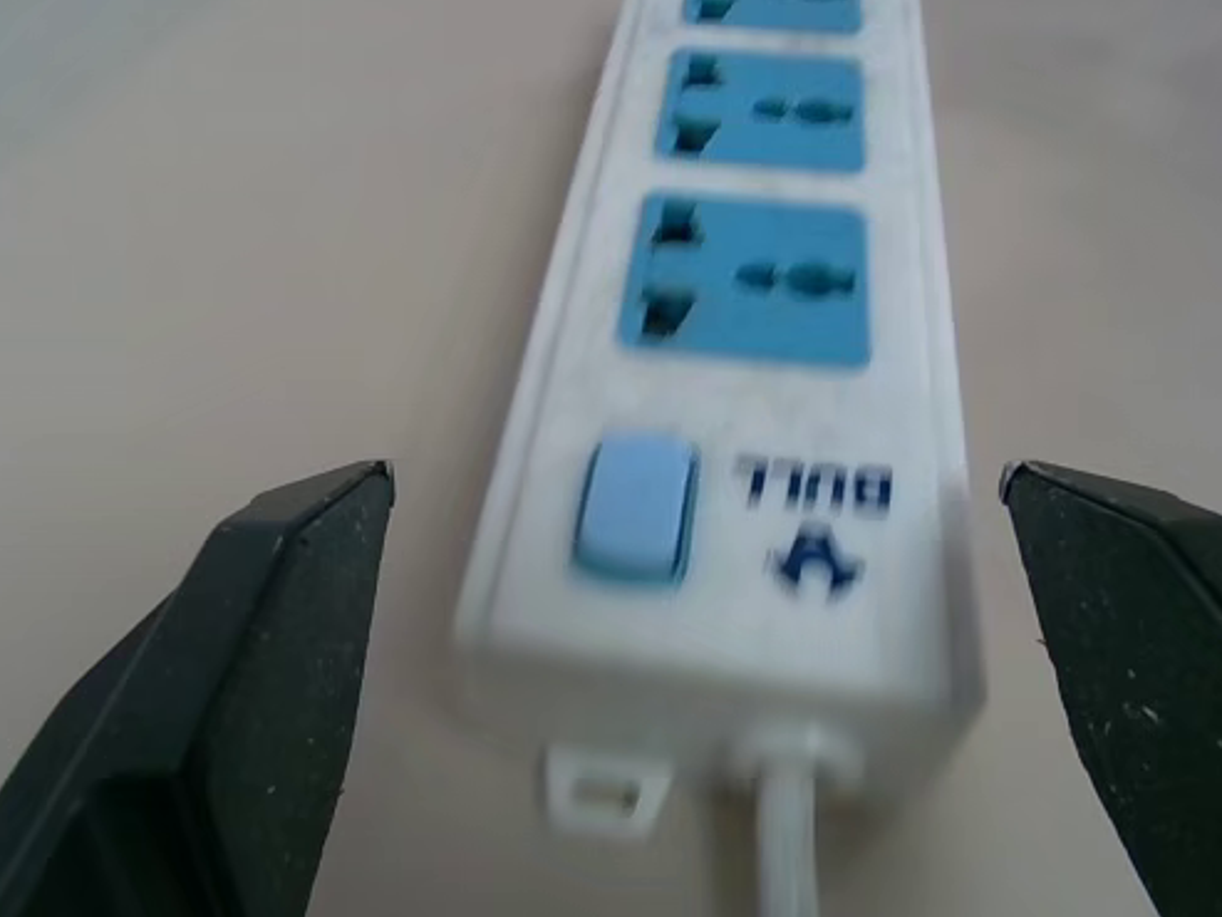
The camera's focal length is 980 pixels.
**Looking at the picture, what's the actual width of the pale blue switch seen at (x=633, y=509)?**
1.2 cm

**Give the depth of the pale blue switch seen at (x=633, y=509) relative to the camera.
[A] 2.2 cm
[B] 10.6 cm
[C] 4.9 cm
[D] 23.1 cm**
B

